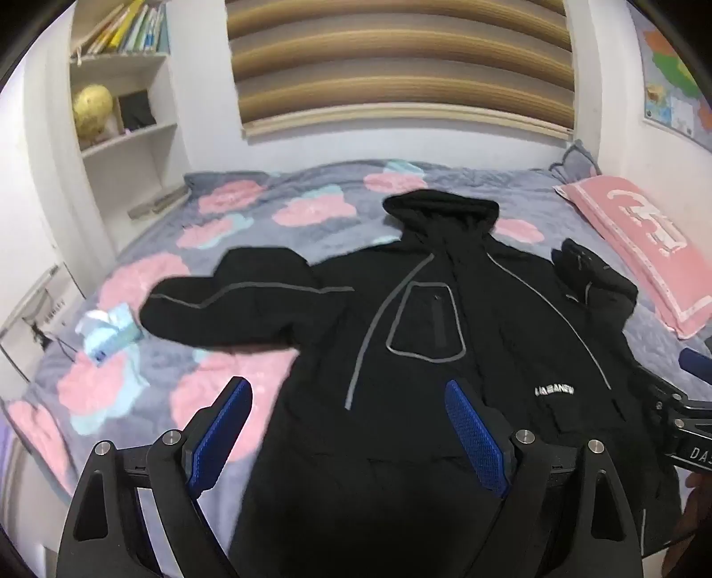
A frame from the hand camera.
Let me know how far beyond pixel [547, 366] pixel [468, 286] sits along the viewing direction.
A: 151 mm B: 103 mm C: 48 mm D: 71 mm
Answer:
A: 151 mm
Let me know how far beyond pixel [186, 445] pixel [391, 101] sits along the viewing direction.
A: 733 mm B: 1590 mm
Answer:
A: 733 mm
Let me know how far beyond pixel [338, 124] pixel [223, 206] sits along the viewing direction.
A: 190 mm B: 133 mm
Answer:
B: 133 mm
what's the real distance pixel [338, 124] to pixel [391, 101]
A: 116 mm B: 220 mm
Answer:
B: 220 mm
